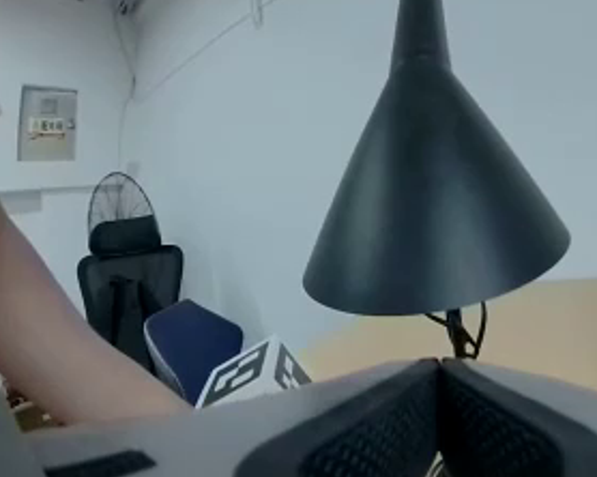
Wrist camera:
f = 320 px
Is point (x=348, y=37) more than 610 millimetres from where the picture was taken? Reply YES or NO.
YES

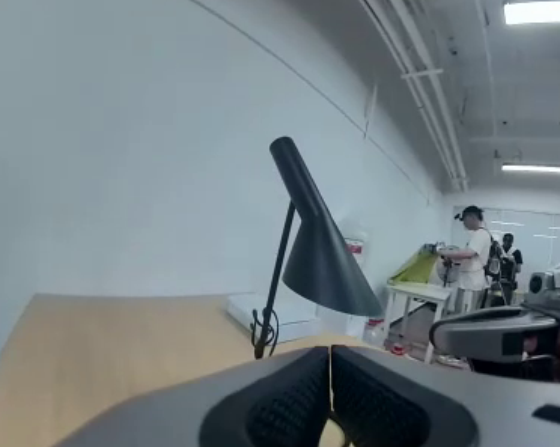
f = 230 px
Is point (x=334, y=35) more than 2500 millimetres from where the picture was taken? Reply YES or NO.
NO

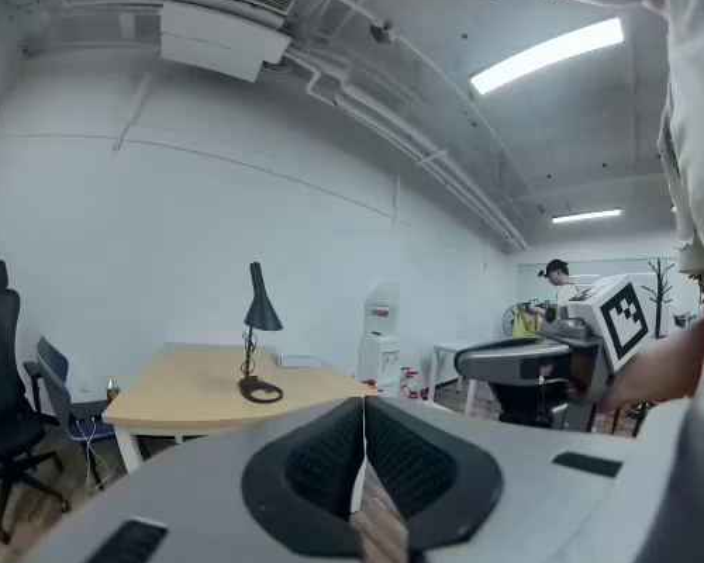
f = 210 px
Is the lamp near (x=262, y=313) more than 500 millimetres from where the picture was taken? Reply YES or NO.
YES

